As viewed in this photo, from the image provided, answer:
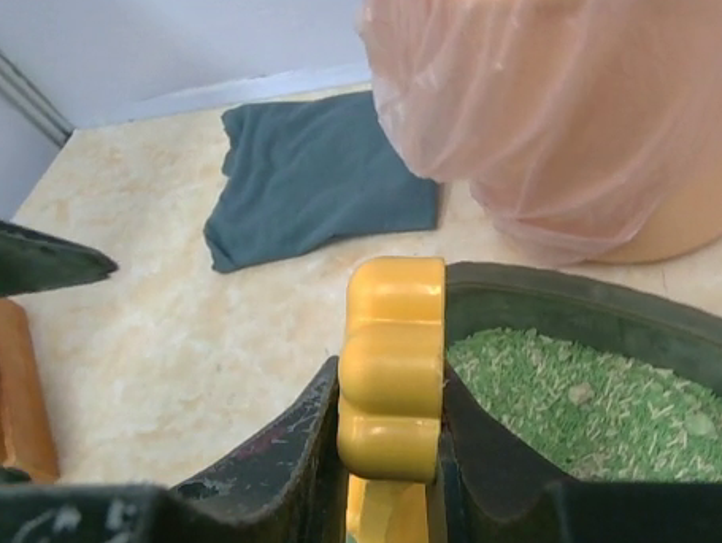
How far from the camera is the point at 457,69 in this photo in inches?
11.87

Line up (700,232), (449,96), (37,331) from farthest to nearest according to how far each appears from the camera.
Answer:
(37,331) > (700,232) > (449,96)

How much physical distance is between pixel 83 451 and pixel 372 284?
54.3 centimetres

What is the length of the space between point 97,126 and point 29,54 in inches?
4.94

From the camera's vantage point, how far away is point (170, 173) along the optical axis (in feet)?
2.542

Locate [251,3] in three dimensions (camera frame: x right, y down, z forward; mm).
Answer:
(-122, -301, 716)

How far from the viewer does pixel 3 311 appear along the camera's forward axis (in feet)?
2.242

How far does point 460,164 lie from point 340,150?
27.3cm

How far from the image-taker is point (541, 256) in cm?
44.5

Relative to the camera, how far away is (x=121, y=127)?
905mm

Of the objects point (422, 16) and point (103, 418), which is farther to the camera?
point (103, 418)

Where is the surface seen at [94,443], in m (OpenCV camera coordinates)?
(-0.234, 0.152, 0.560)

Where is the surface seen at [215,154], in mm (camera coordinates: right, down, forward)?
(-172, -138, 757)

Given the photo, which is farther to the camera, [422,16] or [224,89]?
[224,89]

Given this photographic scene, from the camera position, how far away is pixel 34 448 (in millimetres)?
551

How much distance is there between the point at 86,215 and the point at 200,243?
0.228 m

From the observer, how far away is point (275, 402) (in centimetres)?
49.8

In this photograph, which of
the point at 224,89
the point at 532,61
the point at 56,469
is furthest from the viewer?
the point at 224,89

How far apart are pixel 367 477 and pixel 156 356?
0.528 metres

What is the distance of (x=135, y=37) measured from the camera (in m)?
0.818

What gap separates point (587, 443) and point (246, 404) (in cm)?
27.3

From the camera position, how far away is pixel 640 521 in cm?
3.5

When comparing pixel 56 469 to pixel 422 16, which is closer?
pixel 422 16
